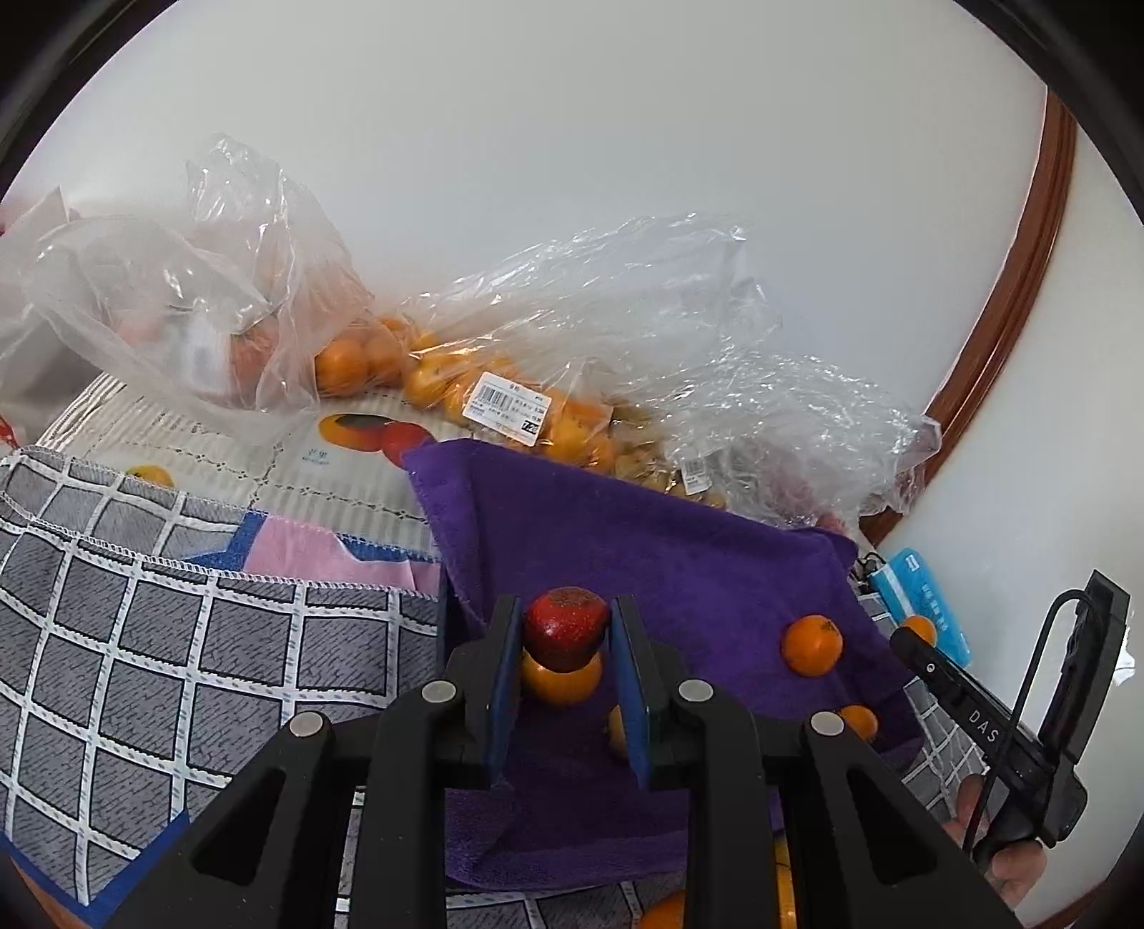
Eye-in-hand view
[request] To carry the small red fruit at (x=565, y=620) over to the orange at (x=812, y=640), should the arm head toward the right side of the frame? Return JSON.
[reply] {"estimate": "yes"}
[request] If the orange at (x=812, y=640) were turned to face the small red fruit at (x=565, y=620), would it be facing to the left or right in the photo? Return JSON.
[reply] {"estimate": "left"}
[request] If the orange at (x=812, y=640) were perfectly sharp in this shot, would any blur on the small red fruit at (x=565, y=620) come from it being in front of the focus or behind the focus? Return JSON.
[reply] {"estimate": "in front of the focus"}
